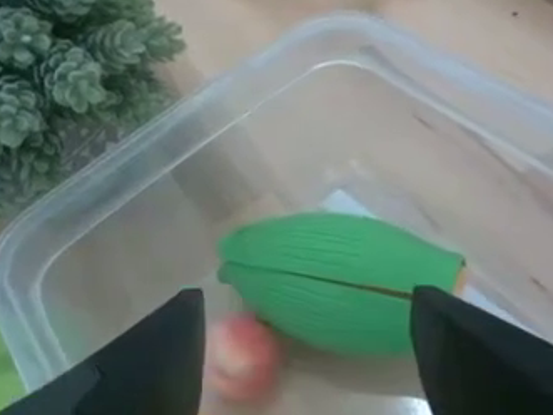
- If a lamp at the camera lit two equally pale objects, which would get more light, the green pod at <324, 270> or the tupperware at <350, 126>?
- the green pod
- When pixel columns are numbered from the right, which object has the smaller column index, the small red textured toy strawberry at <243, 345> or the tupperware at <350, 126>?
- the tupperware
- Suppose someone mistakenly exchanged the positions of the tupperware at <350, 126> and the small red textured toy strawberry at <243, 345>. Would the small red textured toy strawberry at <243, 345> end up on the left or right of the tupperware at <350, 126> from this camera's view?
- right
